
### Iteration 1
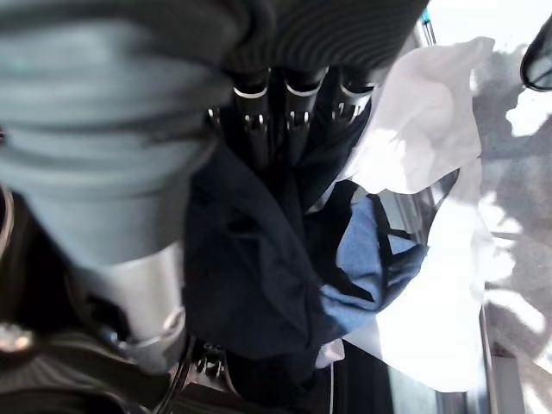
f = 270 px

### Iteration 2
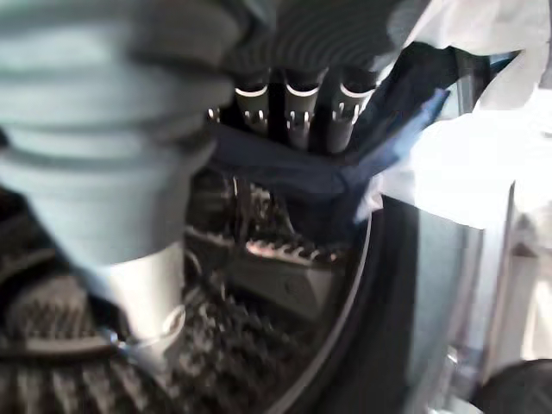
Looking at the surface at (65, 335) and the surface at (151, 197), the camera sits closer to the surface at (151, 197).
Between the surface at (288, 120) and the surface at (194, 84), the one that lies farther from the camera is the surface at (288, 120).
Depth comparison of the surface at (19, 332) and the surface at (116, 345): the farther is the surface at (19, 332).

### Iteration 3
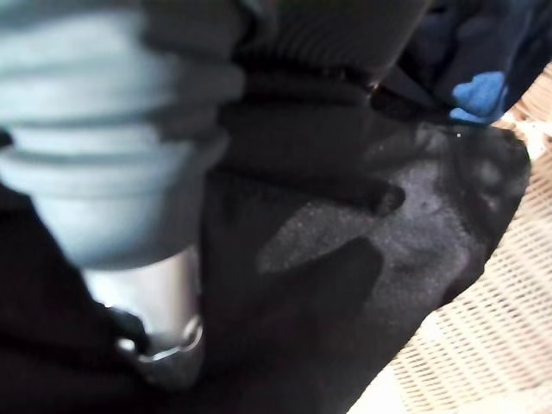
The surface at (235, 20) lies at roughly 6.4 centimeters from the camera.
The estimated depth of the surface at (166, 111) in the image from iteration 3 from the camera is 6.4 centimeters.
